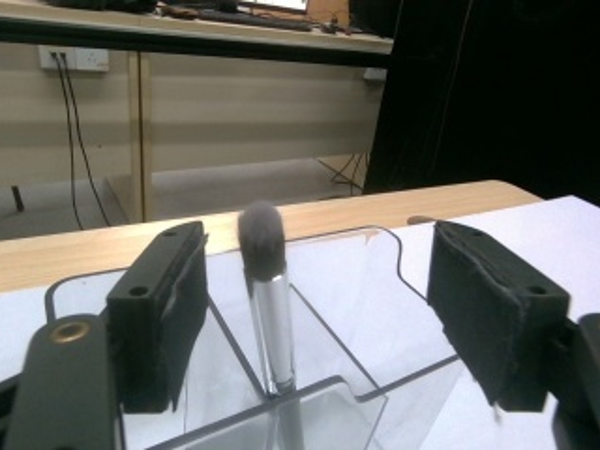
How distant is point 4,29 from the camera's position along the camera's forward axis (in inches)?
31.56

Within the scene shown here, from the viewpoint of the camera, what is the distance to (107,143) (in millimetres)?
1284

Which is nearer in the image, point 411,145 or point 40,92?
point 40,92

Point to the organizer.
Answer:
[351,282]

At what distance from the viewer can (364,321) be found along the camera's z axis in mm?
189

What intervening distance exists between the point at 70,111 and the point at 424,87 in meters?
1.153

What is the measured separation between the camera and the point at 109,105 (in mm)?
1229

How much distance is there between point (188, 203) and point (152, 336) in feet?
5.596

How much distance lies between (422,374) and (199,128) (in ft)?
4.829

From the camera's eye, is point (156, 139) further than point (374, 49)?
No

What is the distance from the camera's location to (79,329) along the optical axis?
0.212 feet

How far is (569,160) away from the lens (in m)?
1.238

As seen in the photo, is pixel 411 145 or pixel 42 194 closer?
pixel 411 145

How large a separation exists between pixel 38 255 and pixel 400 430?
0.295m

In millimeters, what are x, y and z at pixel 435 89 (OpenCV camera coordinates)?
(478, -481, 1461)

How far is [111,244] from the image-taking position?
0.338m

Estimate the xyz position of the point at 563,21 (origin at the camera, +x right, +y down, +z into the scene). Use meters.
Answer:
(0.774, -0.600, 1.231)

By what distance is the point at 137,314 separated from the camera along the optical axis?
0.220 feet
